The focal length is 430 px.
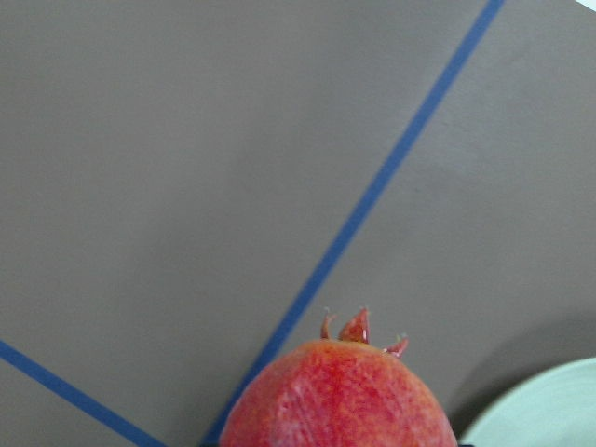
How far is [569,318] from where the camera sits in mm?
286

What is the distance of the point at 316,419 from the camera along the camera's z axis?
123 millimetres

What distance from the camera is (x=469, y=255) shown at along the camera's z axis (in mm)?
290

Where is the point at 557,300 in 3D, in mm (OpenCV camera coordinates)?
(174, 53, 287)

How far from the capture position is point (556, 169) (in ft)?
0.963

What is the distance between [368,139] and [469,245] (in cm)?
10.0

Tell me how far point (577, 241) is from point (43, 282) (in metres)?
0.362

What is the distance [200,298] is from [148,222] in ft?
0.206

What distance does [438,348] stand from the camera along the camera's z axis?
28.6 centimetres

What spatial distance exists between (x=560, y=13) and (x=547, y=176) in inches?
4.59

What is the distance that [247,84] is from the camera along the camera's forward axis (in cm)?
29.7

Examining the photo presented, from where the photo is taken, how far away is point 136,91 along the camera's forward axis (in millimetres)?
297

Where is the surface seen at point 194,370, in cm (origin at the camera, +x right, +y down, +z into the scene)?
(-6.9, 9.9, 28.6)

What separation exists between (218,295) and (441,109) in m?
0.199

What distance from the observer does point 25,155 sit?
0.963ft

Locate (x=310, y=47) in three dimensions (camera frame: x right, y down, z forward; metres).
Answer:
(0.009, -0.121, 0.298)

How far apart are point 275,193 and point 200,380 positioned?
0.441 ft

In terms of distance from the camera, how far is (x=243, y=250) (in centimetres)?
29.0
